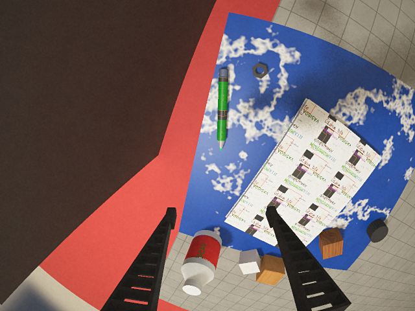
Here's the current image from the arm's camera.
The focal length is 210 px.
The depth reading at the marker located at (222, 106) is 0.282 m.
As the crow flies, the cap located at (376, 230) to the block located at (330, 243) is 0.108 m.
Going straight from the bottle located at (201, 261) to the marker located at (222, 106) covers 0.244 m.
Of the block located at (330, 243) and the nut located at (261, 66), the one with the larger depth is the block.
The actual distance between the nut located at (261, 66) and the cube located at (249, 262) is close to 0.334 m.
